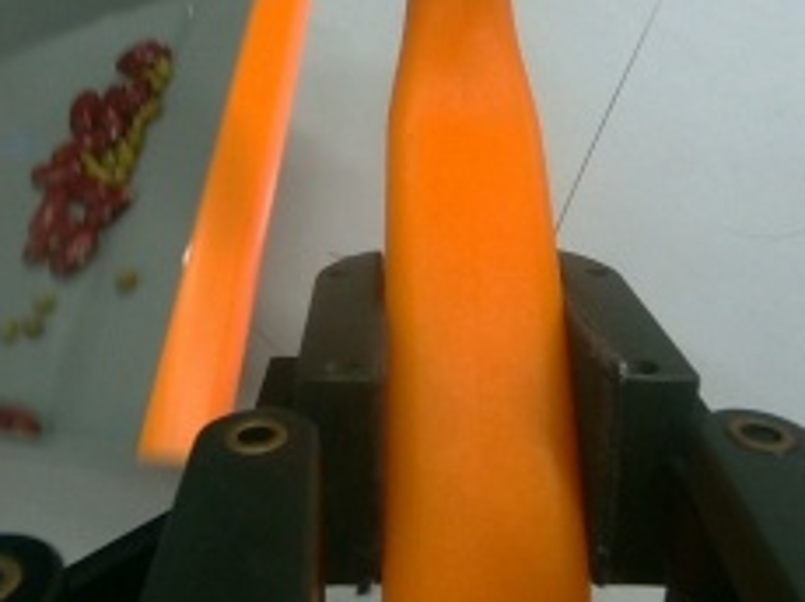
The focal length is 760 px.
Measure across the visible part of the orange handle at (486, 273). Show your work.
Physical size ≈ 2.1 cm
Edges: (390, 273), (558, 273)
Apparent size = 558 - 390 = 168 px
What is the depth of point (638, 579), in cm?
7.9
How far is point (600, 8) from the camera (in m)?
0.333
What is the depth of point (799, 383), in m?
0.220
